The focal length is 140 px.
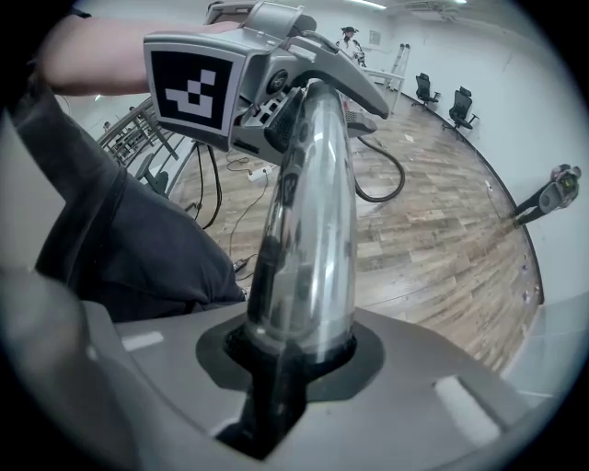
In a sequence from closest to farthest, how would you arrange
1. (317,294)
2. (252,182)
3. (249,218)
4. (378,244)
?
(317,294) → (378,244) → (249,218) → (252,182)

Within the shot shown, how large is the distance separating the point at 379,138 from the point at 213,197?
206.3cm

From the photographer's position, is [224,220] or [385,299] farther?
[224,220]

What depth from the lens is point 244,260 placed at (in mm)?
889

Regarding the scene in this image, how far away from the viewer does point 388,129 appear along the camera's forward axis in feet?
5.111

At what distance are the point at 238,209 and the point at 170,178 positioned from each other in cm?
118.0

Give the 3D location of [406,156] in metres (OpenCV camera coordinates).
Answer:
(1.318, -0.883, 1.259)

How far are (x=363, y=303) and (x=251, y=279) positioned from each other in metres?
0.699

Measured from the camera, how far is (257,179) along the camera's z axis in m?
1.216

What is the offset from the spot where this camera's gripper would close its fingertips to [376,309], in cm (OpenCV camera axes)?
(50.2, 40.8, 59.3)

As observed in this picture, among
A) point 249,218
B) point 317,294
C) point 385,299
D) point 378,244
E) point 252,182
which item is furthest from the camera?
point 252,182

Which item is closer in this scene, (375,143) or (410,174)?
(410,174)

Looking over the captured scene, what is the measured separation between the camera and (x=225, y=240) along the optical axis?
0.972 m

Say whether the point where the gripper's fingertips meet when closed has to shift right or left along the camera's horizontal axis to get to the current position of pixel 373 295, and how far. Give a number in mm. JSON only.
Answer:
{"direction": "right", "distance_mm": 487}

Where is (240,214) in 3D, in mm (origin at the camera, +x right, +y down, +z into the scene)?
(-418, -138, 1061)

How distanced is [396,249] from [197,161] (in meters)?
2.310

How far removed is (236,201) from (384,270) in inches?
48.37

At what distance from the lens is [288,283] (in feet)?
0.188

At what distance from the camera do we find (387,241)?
0.873 metres

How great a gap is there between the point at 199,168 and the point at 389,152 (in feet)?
7.354

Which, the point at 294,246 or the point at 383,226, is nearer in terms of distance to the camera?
the point at 294,246

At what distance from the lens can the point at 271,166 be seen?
1.279 m

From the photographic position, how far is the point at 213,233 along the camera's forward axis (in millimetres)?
1009

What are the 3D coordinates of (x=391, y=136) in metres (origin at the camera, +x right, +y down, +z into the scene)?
(1.337, -1.308, 1.459)

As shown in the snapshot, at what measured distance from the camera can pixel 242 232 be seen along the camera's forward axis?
0.990 metres

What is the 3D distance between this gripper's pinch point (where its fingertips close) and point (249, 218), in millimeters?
998

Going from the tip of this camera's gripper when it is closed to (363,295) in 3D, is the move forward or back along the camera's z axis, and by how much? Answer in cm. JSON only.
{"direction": "forward", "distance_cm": 63.7}
